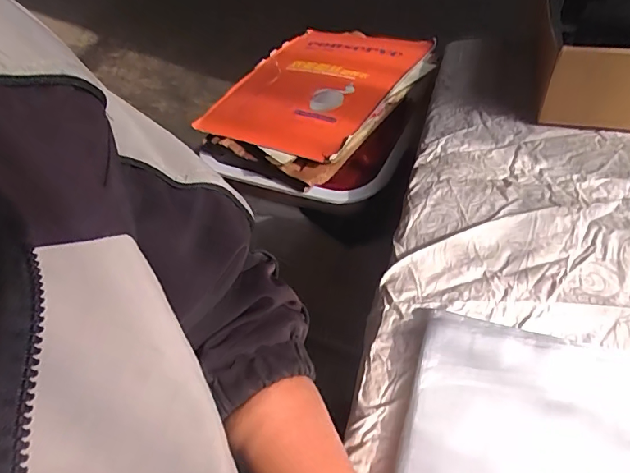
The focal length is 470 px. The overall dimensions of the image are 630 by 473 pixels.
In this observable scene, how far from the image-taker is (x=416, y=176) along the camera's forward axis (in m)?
0.514

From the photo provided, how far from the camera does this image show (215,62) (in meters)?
1.395

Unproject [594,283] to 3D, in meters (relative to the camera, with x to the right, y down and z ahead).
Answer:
(0.231, 0.039, 0.387)

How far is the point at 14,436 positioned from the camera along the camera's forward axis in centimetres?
13.2

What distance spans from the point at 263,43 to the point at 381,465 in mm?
1118

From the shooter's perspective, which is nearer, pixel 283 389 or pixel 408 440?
pixel 283 389

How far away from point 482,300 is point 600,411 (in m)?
0.109

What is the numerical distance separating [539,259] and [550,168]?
123 millimetres

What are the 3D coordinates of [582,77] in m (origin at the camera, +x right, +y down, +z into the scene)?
(0.270, -0.161, 0.475)

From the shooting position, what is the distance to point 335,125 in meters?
0.604

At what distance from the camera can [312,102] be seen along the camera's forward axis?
658 millimetres

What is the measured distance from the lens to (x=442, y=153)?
0.527 m

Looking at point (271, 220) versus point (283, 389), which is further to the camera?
point (271, 220)

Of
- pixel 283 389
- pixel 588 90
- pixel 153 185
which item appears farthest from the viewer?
pixel 588 90

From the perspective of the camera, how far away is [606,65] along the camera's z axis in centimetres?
45.9

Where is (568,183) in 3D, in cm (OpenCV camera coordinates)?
(25.2, -5.3, 46.6)

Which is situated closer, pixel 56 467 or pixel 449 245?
pixel 56 467

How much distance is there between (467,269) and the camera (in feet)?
1.361

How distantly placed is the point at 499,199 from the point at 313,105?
0.993ft

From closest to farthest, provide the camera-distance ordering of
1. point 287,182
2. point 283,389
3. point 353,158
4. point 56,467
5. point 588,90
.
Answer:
point 56,467 → point 283,389 → point 588,90 → point 287,182 → point 353,158

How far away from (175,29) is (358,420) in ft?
4.778

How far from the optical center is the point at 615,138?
19.73 inches

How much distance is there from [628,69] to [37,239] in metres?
0.519
